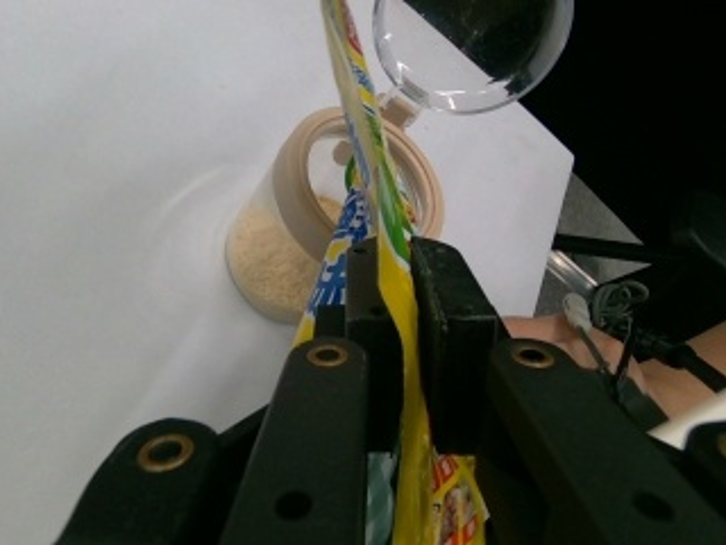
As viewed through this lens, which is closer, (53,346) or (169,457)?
(169,457)

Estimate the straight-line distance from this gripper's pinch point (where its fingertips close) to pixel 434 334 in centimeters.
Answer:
3.2

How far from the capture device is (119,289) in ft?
0.78

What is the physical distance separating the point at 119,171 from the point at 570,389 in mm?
258

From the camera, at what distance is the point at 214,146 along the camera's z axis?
0.29 meters

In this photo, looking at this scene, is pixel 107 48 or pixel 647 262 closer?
pixel 107 48

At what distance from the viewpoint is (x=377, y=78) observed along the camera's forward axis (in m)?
0.39

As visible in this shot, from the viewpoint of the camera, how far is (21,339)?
210mm

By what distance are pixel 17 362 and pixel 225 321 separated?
94mm

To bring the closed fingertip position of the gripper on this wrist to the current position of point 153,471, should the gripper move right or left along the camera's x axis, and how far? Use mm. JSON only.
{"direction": "left", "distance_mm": 30}

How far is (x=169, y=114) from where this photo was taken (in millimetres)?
285

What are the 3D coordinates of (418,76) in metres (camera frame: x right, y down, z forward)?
(0.025, -0.089, 0.225)

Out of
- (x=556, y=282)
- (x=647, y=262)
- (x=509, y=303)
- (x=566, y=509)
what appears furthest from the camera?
(x=556, y=282)

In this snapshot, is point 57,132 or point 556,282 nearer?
point 57,132

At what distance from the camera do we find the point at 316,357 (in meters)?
0.07

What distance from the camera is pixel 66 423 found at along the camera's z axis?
0.682 feet

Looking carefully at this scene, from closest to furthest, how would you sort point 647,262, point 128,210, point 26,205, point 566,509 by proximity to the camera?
1. point 566,509
2. point 26,205
3. point 128,210
4. point 647,262

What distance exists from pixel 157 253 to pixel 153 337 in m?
0.04

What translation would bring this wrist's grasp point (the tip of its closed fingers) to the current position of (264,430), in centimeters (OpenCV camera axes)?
(-1.9, 1.7, -5.3)

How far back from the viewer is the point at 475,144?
0.42 metres

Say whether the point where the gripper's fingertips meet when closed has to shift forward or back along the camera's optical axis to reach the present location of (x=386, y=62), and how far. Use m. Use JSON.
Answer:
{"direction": "forward", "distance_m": 0.105}

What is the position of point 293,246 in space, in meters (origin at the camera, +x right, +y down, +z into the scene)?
(-0.030, -0.011, 0.212)

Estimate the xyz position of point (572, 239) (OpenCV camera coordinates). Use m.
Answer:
(0.620, -0.098, 1.472)

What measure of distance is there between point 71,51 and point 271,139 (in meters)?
0.12

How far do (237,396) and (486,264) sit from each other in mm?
213

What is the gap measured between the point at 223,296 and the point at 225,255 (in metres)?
0.02

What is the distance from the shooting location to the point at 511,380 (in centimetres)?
6.9
